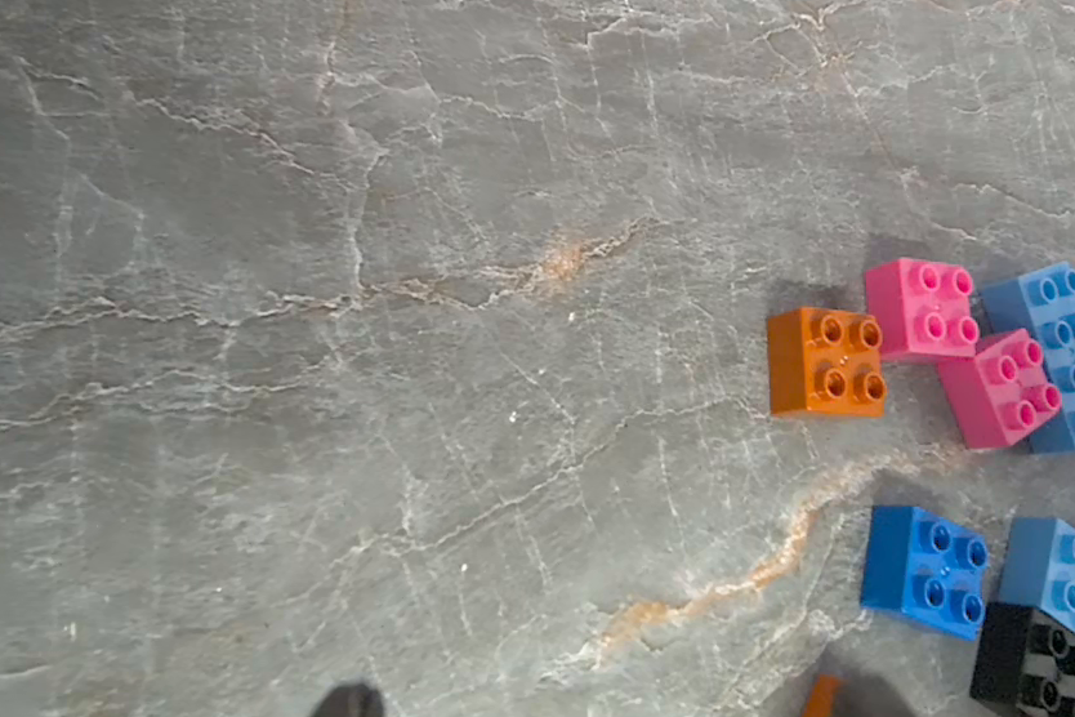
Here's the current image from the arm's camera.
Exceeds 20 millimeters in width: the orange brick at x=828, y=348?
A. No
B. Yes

B

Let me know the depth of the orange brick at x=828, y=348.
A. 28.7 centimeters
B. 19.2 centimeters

A

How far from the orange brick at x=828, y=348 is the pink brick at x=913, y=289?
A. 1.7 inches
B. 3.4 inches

A

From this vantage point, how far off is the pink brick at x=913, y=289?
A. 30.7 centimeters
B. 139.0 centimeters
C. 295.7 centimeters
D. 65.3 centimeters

A

